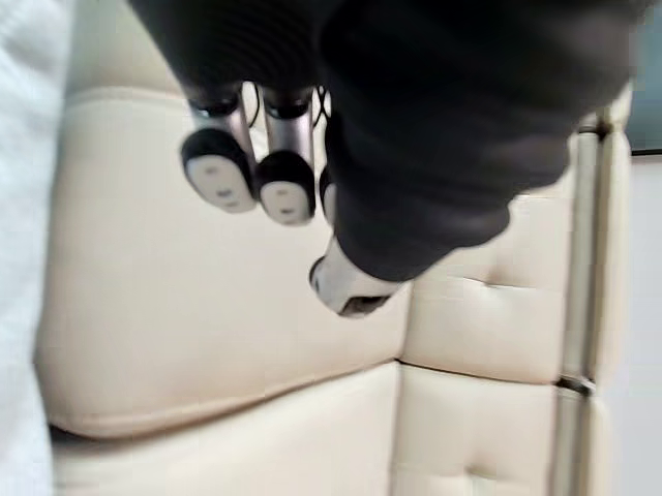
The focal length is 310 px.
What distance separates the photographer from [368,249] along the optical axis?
2.79 inches

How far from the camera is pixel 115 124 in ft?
0.474

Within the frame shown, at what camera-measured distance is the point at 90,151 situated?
140 millimetres

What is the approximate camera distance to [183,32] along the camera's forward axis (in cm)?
6.1

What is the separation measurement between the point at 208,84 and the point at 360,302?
6.7 cm

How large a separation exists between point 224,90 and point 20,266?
116mm

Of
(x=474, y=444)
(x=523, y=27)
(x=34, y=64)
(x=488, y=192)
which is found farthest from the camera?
(x=474, y=444)

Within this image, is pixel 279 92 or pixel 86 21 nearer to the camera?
pixel 279 92

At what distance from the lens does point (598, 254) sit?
0.749 metres

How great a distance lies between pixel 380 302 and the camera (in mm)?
89

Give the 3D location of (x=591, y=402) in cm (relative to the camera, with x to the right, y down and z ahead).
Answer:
(59.5, 34.0, 73.6)

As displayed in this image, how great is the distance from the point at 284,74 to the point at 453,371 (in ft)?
2.558

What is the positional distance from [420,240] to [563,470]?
3.267 ft

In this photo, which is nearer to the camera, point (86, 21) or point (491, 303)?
point (86, 21)

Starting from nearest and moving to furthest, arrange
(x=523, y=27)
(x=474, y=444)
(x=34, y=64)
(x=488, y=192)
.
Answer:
(x=523, y=27)
(x=488, y=192)
(x=34, y=64)
(x=474, y=444)

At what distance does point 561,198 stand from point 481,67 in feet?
2.865

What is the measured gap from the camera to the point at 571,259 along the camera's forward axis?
756 millimetres

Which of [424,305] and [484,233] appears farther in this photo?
[424,305]

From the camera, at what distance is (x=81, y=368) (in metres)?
0.134

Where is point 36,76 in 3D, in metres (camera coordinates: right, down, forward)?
(-0.123, -0.074, 0.126)

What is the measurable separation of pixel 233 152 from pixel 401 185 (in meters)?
0.057

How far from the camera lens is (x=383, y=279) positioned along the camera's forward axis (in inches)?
3.12

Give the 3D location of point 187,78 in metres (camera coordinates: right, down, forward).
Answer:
(-0.035, -0.042, 0.072)
